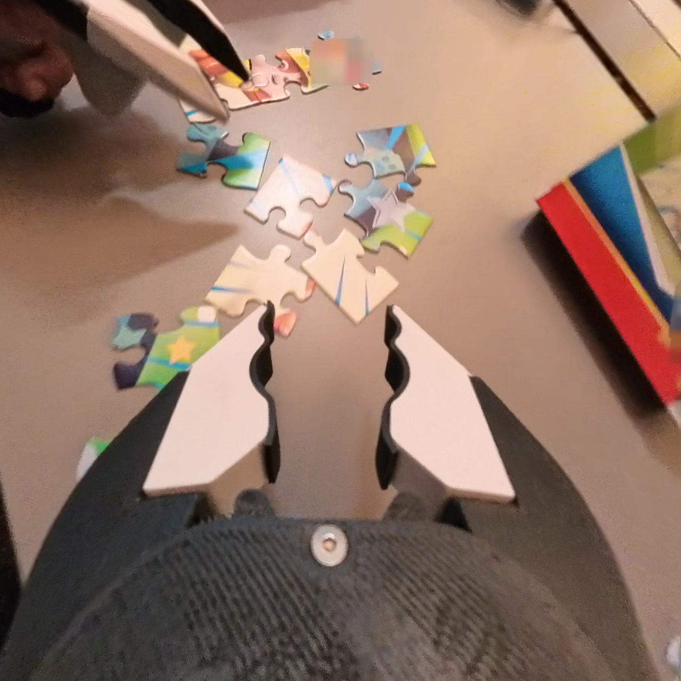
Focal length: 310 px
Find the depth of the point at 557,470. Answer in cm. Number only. 6.8
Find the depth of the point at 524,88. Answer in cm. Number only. 29.5
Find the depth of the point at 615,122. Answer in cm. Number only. 30.5
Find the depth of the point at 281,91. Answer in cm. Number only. 24.4
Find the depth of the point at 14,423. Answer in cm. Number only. 16.0
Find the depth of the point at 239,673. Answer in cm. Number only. 3.9
